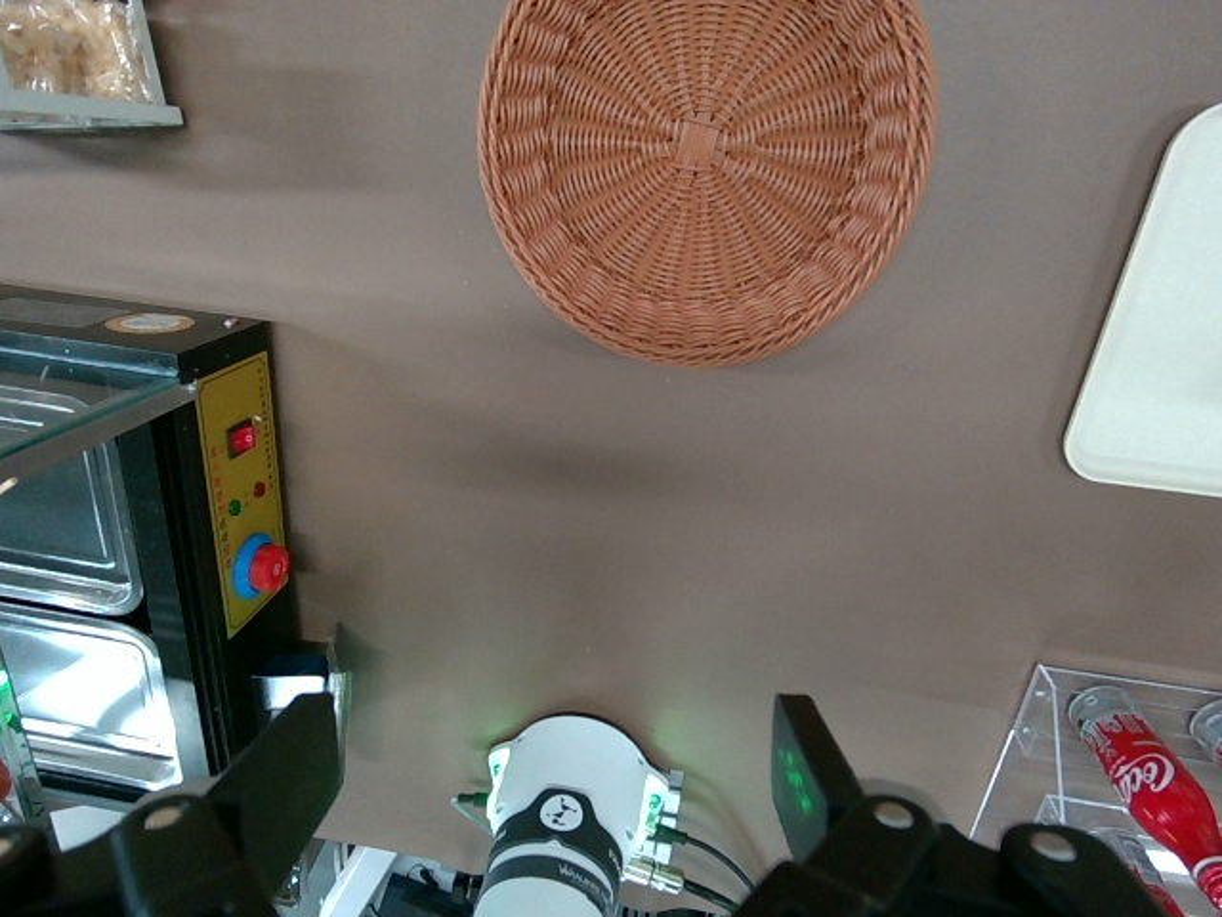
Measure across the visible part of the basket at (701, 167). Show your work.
Real size ≈ 28.7 cm
Opposite edges: (484, 183), (923, 183)
Apparent size = 923 - 484 = 439 px
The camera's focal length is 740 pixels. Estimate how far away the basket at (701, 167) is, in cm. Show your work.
Depth = focal length × real size / apparent size = 740 × 28.7 / 439 = 48.4 cm
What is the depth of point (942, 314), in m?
0.549
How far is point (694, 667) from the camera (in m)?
0.712
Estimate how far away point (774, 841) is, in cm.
78.6
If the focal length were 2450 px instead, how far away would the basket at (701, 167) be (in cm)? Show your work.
Depth = focal length × real size / apparent size = 2450 × 28.7 / 439 = 160.2 cm
